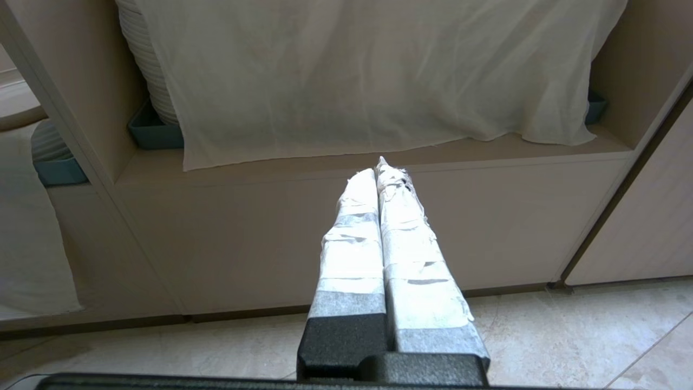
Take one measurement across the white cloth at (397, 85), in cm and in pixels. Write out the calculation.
Real size ≈ 62.0 cm
Endpoints: (167, 85), (587, 85)
Apparent size = 587 - 167 = 420 px
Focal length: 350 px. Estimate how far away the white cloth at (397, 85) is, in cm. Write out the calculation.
Depth = focal length × real size / apparent size = 350 × 62.0 / 420 = 51.7 cm
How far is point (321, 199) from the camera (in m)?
0.547
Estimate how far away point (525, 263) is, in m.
0.702
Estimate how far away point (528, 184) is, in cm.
56.4
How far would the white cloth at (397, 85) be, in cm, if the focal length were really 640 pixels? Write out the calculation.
Depth = focal length × real size / apparent size = 640 × 62.0 / 420 = 94.5 cm
